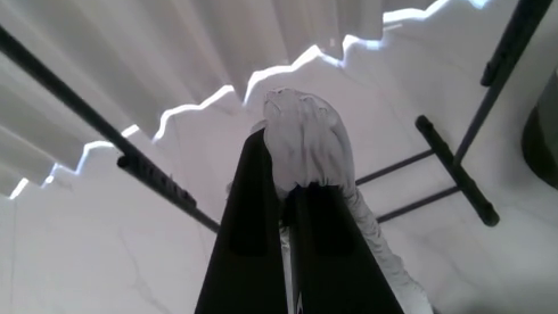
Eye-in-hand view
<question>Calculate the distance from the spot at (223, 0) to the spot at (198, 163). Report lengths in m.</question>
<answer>Around 0.612 metres.</answer>
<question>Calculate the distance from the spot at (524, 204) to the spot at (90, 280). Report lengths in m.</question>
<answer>Around 1.467 metres.</answer>
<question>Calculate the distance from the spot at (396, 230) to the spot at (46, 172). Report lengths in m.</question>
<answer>Around 1.429 metres.</answer>
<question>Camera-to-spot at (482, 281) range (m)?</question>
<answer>Around 1.089 metres.</answer>
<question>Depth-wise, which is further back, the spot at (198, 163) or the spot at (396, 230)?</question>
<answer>The spot at (198, 163).</answer>
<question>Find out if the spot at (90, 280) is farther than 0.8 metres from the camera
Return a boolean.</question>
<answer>True</answer>
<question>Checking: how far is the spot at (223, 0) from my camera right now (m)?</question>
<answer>Around 1.167 metres.</answer>
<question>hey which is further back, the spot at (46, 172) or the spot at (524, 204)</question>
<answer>The spot at (46, 172).</answer>
